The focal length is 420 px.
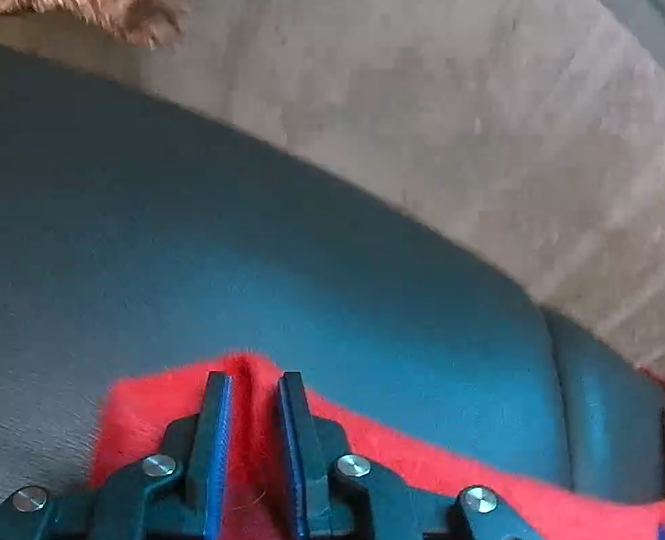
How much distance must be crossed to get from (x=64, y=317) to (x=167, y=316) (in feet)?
0.155

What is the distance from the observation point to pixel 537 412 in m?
0.267

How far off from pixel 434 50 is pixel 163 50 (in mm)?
301

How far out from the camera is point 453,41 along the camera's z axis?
389mm

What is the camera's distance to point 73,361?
14.4cm

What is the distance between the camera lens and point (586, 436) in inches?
11.18

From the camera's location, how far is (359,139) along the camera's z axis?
48.7 centimetres

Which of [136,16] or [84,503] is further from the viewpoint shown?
[136,16]

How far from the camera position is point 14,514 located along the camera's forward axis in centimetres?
5.2

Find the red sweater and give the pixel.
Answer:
(465, 478)

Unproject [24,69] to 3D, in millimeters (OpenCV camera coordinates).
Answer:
(-225, -156, 231)

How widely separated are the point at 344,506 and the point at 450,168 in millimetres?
480

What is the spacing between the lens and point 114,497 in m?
0.062

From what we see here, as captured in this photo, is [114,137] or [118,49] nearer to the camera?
[114,137]

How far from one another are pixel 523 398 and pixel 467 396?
0.060 metres

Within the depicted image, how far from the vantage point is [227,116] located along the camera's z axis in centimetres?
47.6

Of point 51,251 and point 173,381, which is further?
point 51,251

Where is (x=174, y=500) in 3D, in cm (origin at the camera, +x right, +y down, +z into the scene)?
(-2.9, 4.6, 7.0)
